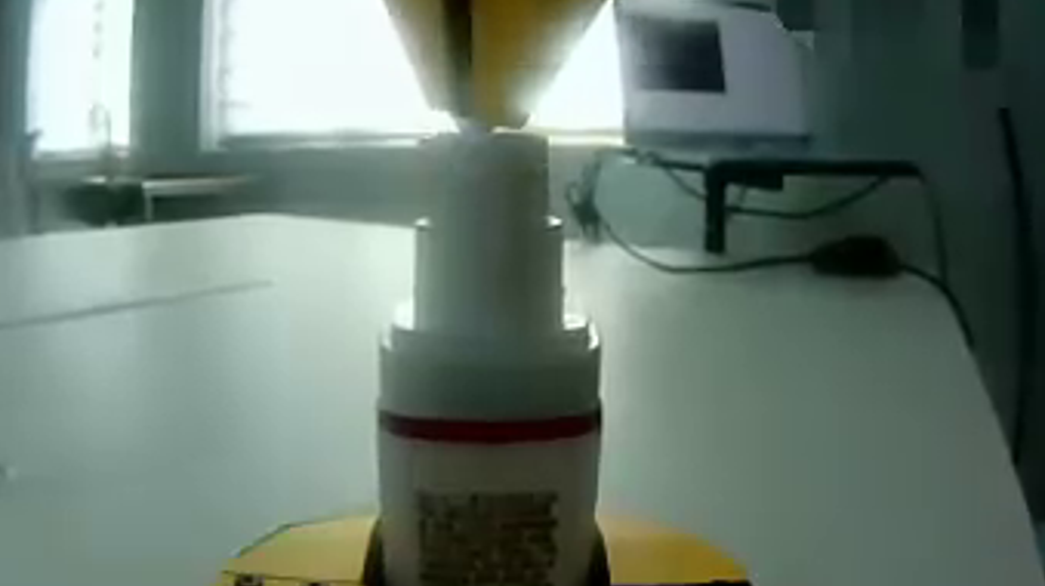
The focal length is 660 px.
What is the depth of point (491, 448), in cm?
7.4
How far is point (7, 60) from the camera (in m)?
3.602
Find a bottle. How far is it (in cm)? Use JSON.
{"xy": [488, 424], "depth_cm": 7.4}
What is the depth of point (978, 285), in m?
0.854
